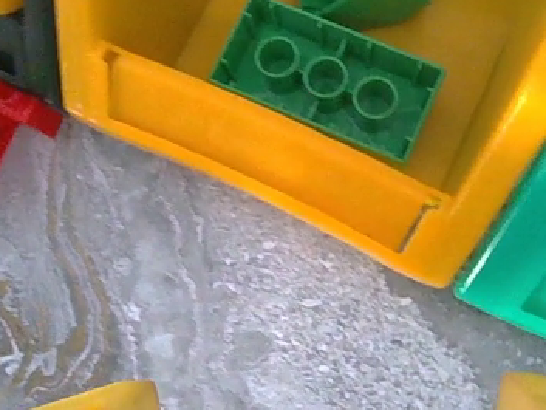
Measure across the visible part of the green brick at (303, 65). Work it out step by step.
Physical size ≈ 6.3 cm
Edges: (232, 35), (424, 118)
Size in pixels = √((424 - 232)² + (118 - 35)²) = 209 px
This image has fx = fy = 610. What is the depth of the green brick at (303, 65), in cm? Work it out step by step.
Distance = focal length · physical size / size in pixels = 610 · 6.3 / 209 = 18.4 cm
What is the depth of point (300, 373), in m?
0.19
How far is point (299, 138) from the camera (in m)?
0.15
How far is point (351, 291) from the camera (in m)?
0.19
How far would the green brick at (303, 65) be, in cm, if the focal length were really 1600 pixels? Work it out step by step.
Distance = focal length · physical size / size in pixels = 1600 · 6.3 / 209 = 48.2 cm
